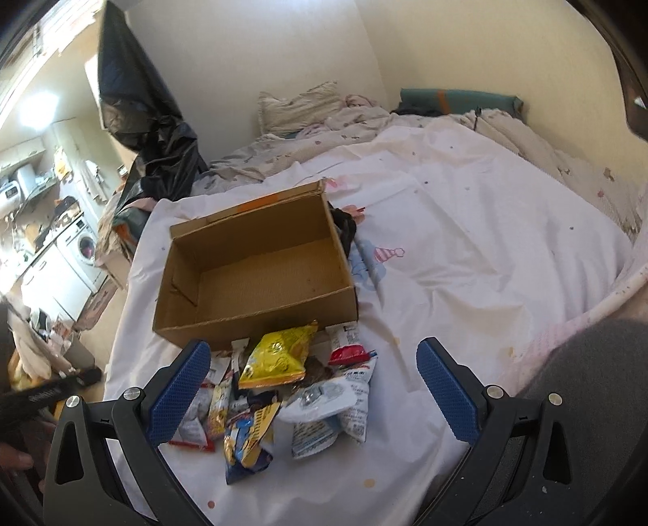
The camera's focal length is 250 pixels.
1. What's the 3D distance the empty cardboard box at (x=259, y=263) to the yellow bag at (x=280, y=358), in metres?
approx. 0.237 metres
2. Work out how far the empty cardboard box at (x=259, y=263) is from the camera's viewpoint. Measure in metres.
approx. 0.453 metres
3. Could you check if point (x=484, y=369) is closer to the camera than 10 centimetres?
no
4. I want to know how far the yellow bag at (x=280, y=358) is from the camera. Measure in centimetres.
approx. 24.9 centimetres
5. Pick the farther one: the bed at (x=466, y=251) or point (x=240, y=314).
point (x=240, y=314)
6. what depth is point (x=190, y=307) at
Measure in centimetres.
approx. 40.4 centimetres
